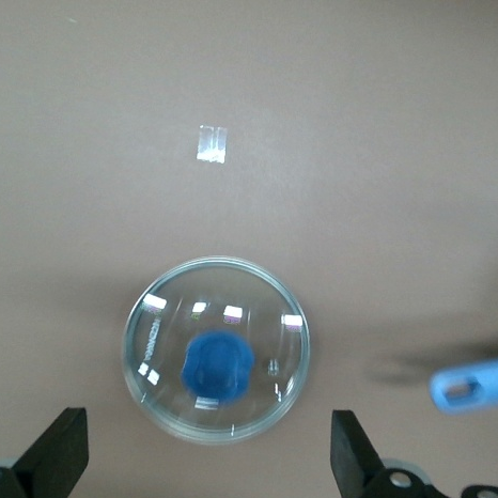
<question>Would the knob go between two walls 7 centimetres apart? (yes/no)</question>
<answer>Yes.</answer>
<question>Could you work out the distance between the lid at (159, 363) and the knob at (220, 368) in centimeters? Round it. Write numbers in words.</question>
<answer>Eight centimetres.</answer>
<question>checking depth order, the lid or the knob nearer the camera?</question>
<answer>The knob.</answer>
